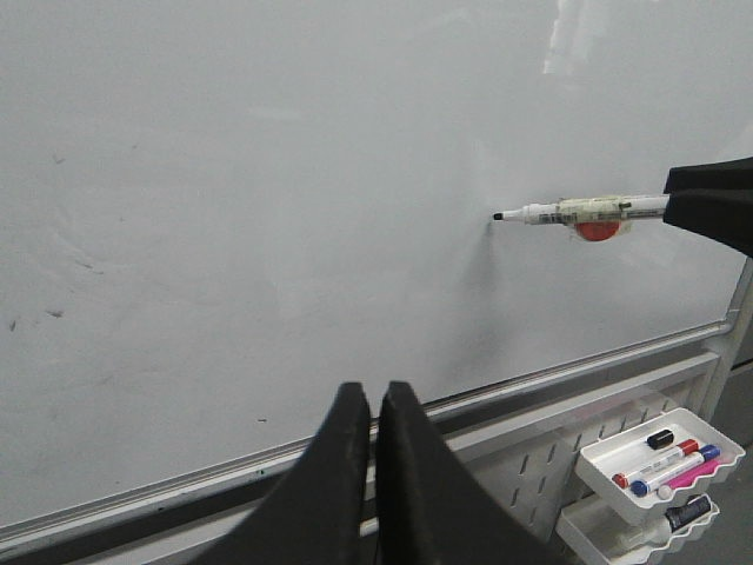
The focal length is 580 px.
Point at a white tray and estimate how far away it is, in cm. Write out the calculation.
Position in the image: (613, 456)
Edge pixels: (643, 424), (680, 504)
Span in the image = sqrt((680 - 643)^2 + (504 - 424)^2) = 88 px
True span: about 10.2 cm
Depth = focal length * true span / span in the image = 580 * 10.2 / 88 = 67.2 cm
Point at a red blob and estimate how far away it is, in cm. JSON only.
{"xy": [592, 230], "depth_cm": 37.2}
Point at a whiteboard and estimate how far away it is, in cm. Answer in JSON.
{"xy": [252, 191], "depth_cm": 30.6}
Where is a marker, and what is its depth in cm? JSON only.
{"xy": [671, 456], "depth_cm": 65.6}
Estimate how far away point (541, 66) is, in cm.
38.3
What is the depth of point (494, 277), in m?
0.437
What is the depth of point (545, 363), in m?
0.518
